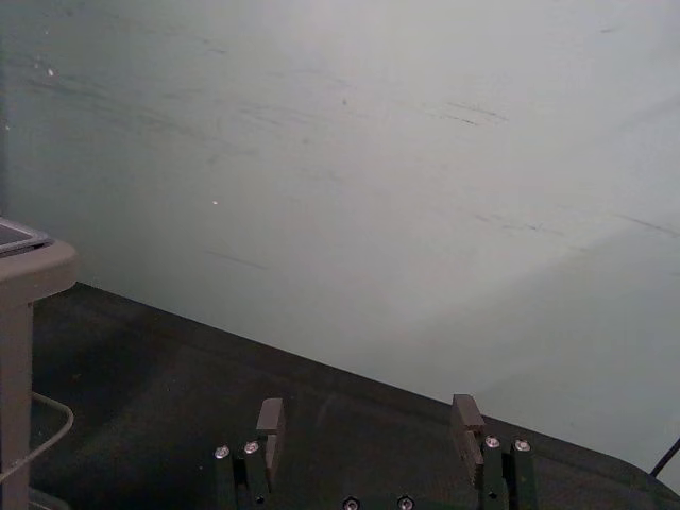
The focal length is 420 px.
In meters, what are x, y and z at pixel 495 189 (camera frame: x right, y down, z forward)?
(0.230, -0.098, 0.614)

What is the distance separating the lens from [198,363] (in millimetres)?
362

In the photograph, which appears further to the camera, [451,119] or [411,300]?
[411,300]

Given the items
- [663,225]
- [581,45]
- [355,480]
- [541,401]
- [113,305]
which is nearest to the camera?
[355,480]

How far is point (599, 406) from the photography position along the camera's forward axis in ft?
2.228

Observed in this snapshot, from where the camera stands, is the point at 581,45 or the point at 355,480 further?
the point at 581,45

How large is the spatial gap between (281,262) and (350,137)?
237mm

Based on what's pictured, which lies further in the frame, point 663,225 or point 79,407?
point 663,225

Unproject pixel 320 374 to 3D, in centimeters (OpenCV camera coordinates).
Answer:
(-1.7, 11.0, 38.7)

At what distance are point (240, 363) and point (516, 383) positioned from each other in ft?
1.686

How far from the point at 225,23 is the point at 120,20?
0.575 ft

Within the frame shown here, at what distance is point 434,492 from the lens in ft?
0.981

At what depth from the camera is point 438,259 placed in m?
0.660

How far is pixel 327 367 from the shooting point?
40.0 cm

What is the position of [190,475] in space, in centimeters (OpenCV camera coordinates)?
(-9.5, 14.0, 26.5)

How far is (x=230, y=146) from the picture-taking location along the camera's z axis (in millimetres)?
670

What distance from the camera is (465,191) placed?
0.623 meters

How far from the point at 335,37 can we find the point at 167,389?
51.4 centimetres

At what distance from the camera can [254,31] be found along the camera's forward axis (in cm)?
61.4

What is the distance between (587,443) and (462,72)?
63.8cm

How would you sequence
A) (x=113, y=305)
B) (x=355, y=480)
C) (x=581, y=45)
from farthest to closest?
(x=581, y=45) → (x=113, y=305) → (x=355, y=480)

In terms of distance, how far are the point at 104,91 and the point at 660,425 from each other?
1.055 m

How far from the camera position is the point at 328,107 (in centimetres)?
62.6
